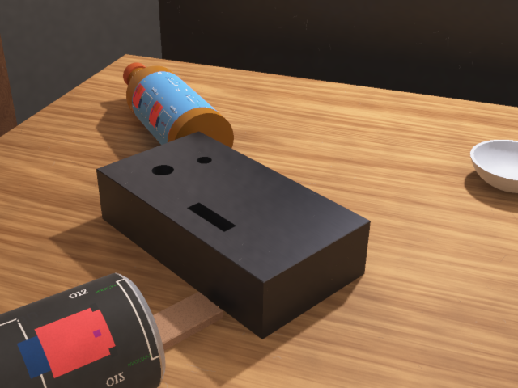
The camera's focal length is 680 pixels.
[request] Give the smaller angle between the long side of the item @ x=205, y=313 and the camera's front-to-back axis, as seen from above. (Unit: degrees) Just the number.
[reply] 48
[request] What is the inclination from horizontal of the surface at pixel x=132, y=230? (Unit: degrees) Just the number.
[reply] 90
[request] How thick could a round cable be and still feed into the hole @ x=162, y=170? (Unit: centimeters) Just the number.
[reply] 2
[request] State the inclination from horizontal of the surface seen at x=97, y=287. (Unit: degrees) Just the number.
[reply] 12
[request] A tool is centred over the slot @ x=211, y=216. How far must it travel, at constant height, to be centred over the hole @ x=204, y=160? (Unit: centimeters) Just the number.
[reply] 9
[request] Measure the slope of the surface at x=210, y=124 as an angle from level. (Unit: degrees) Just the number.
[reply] 90
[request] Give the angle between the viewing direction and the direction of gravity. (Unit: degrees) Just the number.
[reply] 59
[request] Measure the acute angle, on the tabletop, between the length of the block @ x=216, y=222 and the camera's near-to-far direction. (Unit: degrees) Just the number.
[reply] 43
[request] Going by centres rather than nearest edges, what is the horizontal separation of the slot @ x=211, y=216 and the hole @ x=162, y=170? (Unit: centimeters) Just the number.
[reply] 8
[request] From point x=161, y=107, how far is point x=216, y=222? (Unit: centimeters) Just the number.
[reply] 19
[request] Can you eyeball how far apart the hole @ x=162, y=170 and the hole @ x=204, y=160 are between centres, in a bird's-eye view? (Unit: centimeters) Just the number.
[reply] 4
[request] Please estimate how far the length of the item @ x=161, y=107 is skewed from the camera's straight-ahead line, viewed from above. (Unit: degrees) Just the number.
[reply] 28
